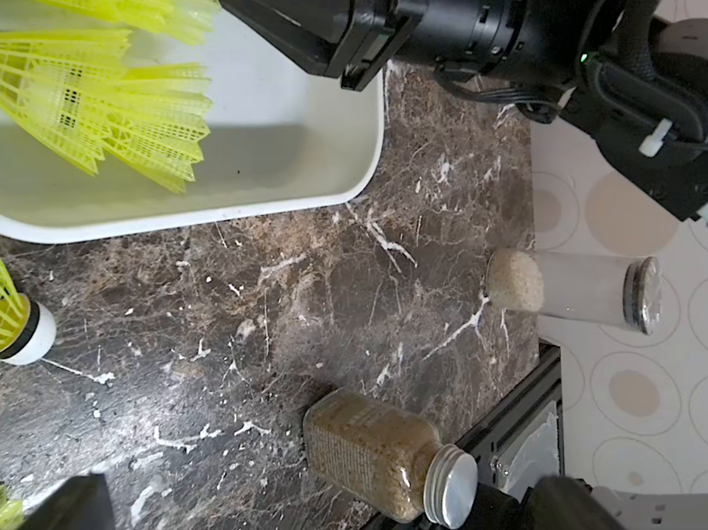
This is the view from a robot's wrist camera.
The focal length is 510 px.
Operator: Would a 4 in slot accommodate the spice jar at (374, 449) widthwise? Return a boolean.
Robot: True
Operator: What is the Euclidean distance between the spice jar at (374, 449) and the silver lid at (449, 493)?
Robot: 2.0 in.
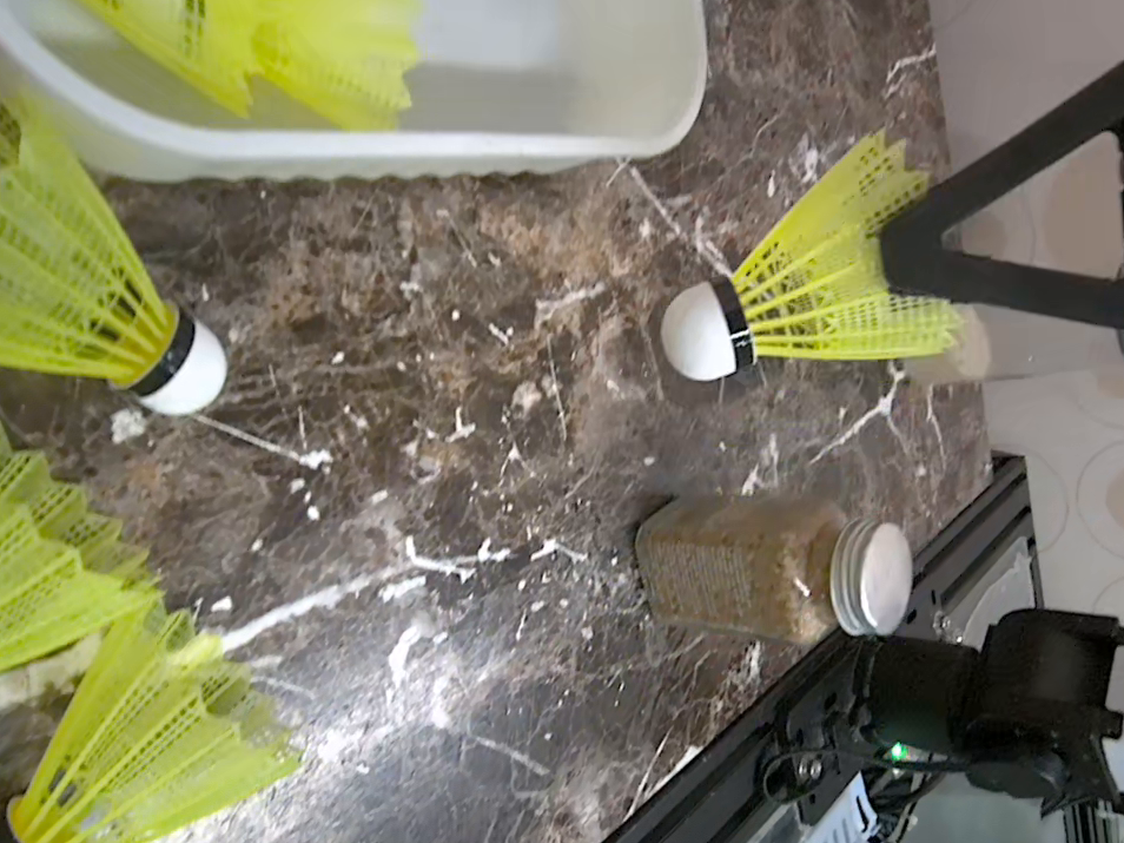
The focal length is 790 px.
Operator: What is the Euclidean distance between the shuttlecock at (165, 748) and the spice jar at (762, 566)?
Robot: 8.4 in.
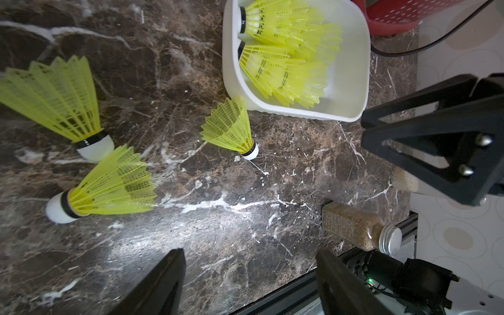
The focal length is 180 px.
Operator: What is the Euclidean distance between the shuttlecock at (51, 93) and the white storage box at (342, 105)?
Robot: 14.6 in.
